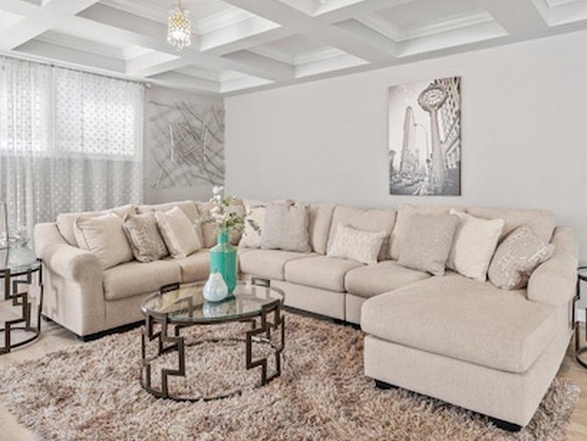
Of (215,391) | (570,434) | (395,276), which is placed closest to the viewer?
(570,434)

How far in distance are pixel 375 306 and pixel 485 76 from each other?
2.62 metres

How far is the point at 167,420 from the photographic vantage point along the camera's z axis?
2.30 metres

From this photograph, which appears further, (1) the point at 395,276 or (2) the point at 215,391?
(1) the point at 395,276

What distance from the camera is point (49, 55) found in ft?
14.9

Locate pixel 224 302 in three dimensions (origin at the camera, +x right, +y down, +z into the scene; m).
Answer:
(-0.41, 0.50, 2.81)

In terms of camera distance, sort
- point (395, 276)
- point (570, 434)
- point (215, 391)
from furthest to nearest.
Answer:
point (395, 276), point (215, 391), point (570, 434)

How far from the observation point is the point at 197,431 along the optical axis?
2.19m

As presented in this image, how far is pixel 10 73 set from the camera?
461 centimetres

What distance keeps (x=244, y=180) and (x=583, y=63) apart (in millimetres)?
4362

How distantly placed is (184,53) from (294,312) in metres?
2.75

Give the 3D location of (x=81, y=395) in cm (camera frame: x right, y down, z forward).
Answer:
(-114, 95, 260)

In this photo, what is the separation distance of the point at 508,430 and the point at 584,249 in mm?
2068

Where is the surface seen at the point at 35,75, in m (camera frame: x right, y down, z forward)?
(-2.66, -1.53, 4.75)

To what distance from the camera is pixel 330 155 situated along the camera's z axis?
5.13 meters

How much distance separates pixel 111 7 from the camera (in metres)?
3.61

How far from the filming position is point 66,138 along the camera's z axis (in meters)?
5.01

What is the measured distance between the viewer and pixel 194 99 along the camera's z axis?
6.14 metres

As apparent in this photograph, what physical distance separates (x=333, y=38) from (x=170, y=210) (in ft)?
7.70

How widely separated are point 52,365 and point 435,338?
2.40m

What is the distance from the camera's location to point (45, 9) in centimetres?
327

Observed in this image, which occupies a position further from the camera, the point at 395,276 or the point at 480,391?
the point at 395,276

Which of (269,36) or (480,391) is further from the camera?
(269,36)
